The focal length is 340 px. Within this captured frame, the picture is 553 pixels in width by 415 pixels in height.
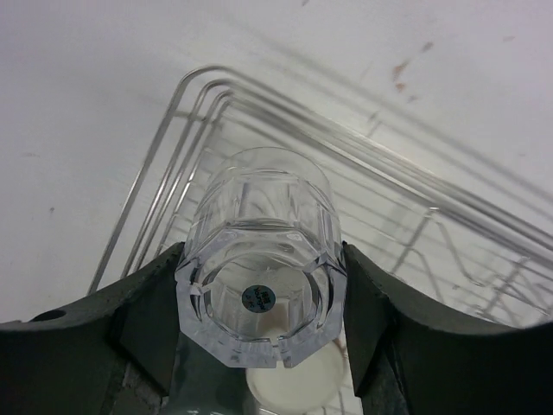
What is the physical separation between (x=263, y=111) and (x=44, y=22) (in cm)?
17.8

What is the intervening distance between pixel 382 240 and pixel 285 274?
21.0 cm

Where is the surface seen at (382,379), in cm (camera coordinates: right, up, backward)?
(2.5, -4.2, -8.3)

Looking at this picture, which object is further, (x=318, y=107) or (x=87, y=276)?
(x=87, y=276)

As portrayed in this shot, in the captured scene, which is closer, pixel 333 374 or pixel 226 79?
pixel 333 374

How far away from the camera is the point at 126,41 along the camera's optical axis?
260 millimetres

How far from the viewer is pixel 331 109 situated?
0.936 ft

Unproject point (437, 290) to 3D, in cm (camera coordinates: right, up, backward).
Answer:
(15.8, -8.1, -34.0)

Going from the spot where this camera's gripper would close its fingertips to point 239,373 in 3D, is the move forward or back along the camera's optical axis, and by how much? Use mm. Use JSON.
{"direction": "forward", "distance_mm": 115}

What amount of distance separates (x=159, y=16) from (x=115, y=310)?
0.255m

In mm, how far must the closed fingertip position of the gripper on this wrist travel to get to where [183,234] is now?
176

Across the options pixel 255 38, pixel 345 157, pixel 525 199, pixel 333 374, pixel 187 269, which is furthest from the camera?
pixel 525 199

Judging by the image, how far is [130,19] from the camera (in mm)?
256

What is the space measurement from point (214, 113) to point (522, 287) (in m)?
0.353

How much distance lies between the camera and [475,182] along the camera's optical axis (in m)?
0.312

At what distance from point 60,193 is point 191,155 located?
0.117 metres

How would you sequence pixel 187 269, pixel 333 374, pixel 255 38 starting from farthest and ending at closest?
pixel 255 38 > pixel 333 374 > pixel 187 269

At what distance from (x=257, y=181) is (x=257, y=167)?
1.3 cm

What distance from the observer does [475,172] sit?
0.309 m

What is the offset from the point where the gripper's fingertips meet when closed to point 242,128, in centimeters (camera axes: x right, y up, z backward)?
(-2.5, 9.3, -13.6)

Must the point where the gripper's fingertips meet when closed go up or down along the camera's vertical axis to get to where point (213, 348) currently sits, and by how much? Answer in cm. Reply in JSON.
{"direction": "down", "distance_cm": 3.3}

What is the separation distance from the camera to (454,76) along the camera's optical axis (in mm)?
285

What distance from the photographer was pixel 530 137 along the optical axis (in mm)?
305

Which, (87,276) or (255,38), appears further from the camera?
(87,276)

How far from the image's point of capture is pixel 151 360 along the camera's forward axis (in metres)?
0.098

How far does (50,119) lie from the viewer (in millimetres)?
270

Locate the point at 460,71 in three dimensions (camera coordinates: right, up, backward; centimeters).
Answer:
(15.3, 11.9, -28.5)
